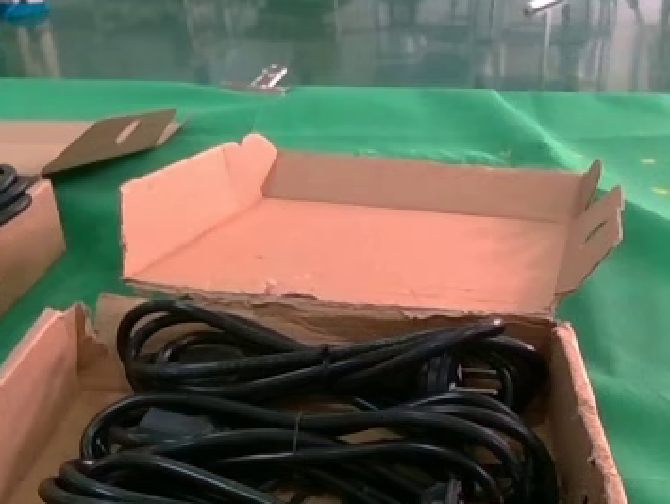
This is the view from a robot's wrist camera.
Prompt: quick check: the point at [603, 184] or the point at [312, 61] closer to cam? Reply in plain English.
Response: When the point at [603, 184] and the point at [312, 61] are compared by distance to the camera, the closer is the point at [603, 184].

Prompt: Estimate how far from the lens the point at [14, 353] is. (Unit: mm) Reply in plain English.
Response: The range from the camera to the point at [14, 353] is 332 millimeters.

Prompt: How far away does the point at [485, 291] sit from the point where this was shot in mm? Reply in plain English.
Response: From where the picture was taken, the point at [485, 291] is about 396 millimeters away.

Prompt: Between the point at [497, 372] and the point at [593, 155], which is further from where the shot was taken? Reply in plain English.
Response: Comparing the point at [593, 155] with the point at [497, 372], the object at greater depth is the point at [593, 155].

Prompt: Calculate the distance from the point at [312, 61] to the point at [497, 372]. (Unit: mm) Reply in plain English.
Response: The 3D distance between the point at [312, 61] and the point at [497, 372] comes to 2984 millimeters.

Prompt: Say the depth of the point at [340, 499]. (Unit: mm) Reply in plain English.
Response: In this image, the depth of the point at [340, 499] is roughly 307 millimeters.

